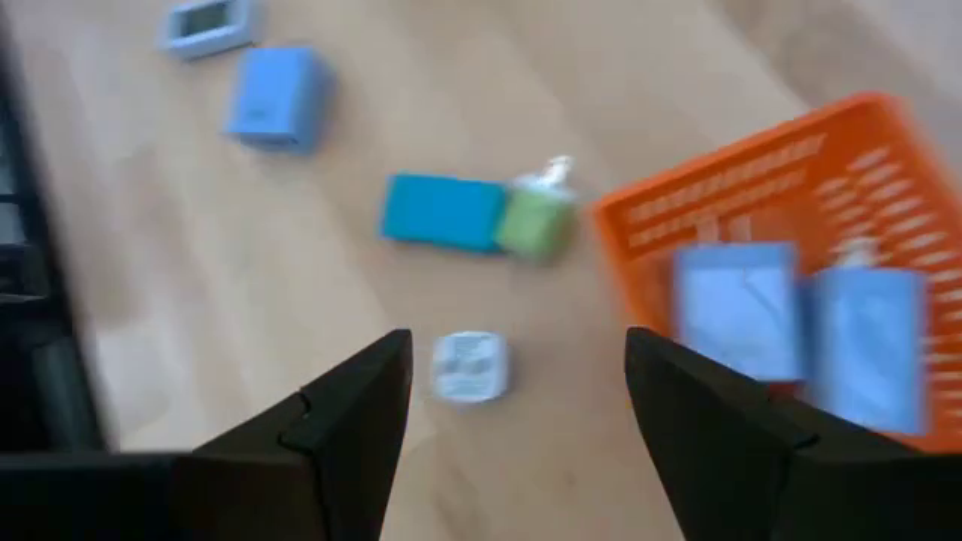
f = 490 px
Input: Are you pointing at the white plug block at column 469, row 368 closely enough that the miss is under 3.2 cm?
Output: no
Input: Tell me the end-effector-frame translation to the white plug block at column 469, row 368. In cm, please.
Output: 1.5 cm to the left, 6.0 cm down, 8.7 cm forward
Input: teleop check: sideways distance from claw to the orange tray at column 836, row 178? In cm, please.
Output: 14.0 cm to the right
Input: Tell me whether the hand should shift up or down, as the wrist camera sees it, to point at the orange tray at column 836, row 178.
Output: up
